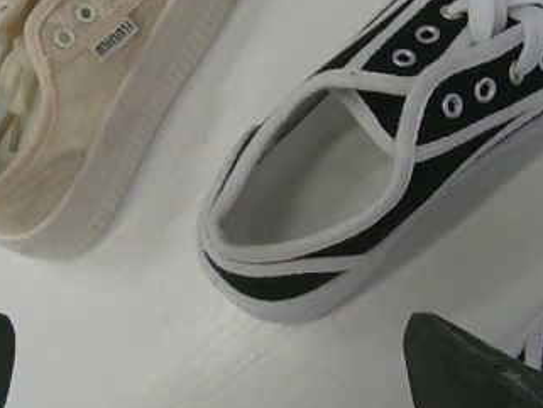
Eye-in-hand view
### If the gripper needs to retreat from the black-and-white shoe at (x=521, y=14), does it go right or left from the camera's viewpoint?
Left

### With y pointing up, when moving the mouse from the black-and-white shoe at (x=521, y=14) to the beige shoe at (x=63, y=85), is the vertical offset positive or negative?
Negative

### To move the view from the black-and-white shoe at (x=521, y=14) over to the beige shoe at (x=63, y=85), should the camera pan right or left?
Left

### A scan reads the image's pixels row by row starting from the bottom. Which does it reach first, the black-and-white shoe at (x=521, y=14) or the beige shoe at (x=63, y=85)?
The beige shoe

